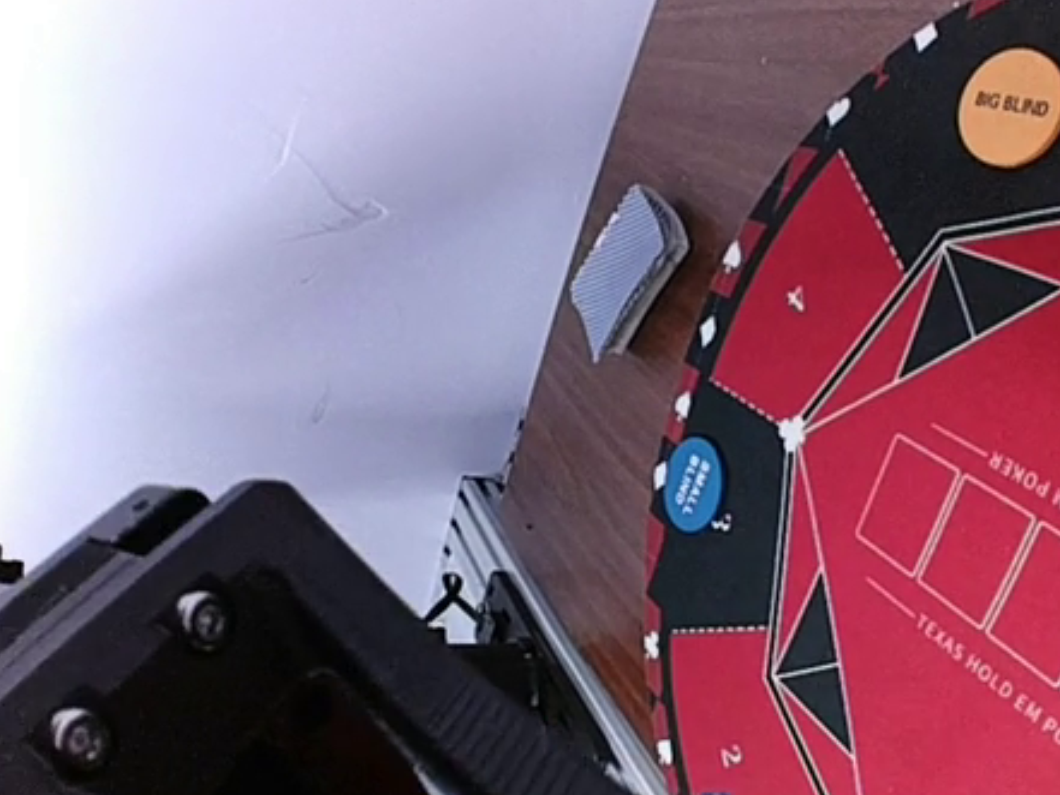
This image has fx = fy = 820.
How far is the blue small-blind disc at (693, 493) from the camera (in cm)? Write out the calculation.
Physical span ≈ 4.9 cm
Endpoints: (689, 534), (699, 439)
Span in the image = sqrt((699 - 689)^2 + (534 - 439)^2) = 96 px
Depth = focal length * physical span / span in the image = 820 * 4.9 / 96 = 41.9 cm
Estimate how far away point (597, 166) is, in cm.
61.3
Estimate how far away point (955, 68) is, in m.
0.293
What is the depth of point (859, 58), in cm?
34.5
